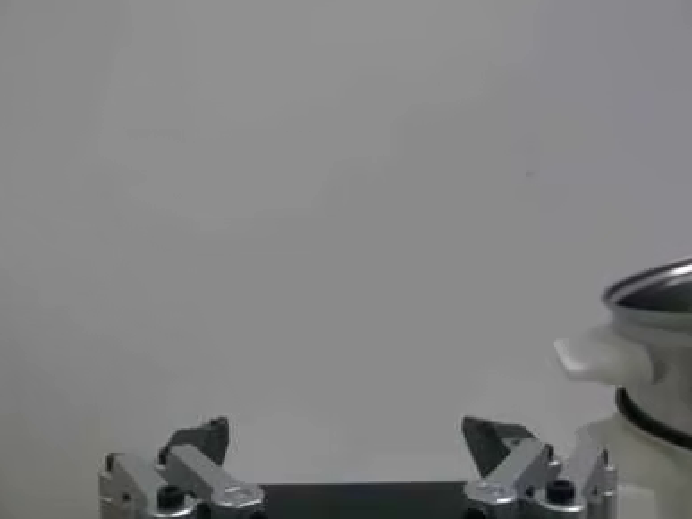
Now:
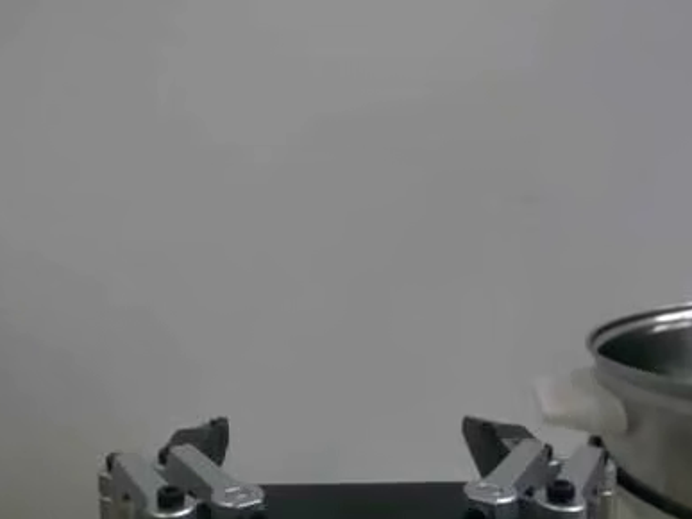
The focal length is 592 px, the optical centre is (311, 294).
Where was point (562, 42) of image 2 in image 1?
[542, 13]
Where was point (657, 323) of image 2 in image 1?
[672, 276]
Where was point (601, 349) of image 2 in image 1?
[619, 302]
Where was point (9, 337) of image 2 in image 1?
[21, 365]
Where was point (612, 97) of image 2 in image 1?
[598, 63]
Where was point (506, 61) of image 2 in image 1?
[489, 39]
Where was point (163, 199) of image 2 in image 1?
[161, 212]
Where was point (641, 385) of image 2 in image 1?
[663, 328]
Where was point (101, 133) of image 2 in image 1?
[93, 153]
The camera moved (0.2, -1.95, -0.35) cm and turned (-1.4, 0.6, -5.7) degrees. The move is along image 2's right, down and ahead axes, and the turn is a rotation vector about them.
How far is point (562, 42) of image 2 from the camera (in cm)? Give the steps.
Match in image 1: (542, 13)
Lens distortion: small
Without the rotation = (542, 13) rotated by (1.4, -0.6, 5.7) degrees = (565, 21)
Disparity in y = 21 - 42 = -21 px
Pixels from centre = 21 - 294 = -273 px
Depth = (focal length * move down - pixels from centre * move ahead) / disparity = (592 * (-1.95) - (-273) * (-0.35)) / (-21) = (-1154.4 - 95.55) / (-21) = -1249.95 / (-21) = 59.5 cm
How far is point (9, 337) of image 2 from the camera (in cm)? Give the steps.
Match in image 1: (21, 365)
Lens distortion: small
Without the rotation = (21, 365) rotated by (1.4, -0.6, 5.7) degrees = (9, 321)
Disparity in y = 321 - 337 = -16 px
Pixels from centre = 321 - 294 = 27 px
Depth = (focal length * move down - pixels from centre * move ahead) / disparity = (592 * (-1.95) - 27 * (-0.35)) / (-16) = (-1154.4 - (-9.45)) / (-16) = -1144.95 / (-16) = 71.6 cm
